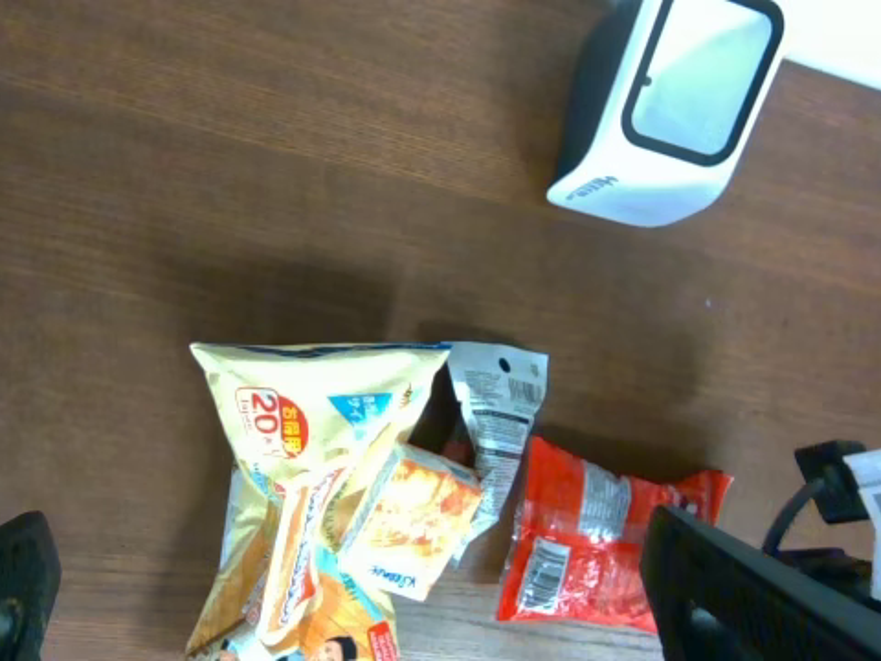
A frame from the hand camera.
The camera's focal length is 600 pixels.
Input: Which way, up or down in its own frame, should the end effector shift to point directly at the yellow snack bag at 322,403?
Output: Move down.
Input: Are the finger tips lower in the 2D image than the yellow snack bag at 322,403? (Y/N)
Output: Y.
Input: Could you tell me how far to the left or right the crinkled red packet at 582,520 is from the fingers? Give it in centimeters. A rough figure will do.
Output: About 13 cm to the right, I think.
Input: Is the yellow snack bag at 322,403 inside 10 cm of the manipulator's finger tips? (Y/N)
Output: N.
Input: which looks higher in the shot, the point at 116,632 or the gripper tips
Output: In the shot, the gripper tips appear higher than the point at 116,632.
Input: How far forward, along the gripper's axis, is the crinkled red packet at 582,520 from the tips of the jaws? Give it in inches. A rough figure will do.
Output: About 8 in along the axis.
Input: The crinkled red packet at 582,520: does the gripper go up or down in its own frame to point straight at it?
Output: The gripper should go down.
